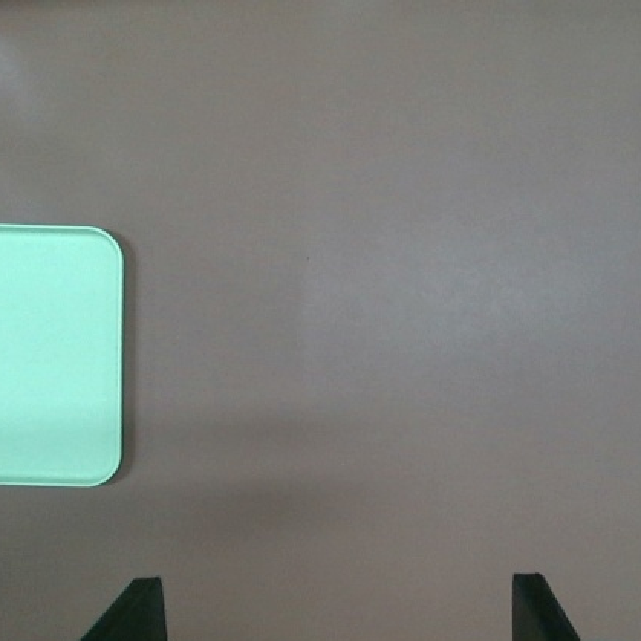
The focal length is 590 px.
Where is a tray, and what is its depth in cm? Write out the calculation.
Location: (5, 312)
Edges: (3, 225), (3, 484)
Apparent size = 484 - 225 = 259 px
Physical size: about 26.7 cm
Depth = focal length * physical size / apparent size = 590 * 26.7 / 259 = 60.8 cm
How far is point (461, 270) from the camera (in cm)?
61.0
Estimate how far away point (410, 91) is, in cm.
60.1
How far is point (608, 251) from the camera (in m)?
0.61
